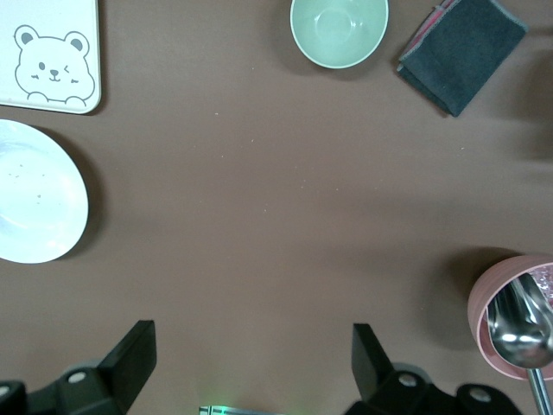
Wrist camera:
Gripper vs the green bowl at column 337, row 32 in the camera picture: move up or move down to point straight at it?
Up.

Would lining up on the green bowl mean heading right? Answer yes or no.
Yes.

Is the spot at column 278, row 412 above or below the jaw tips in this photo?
Below.

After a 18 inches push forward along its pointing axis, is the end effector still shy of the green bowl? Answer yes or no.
No.

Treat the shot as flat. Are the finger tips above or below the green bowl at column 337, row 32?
Below.

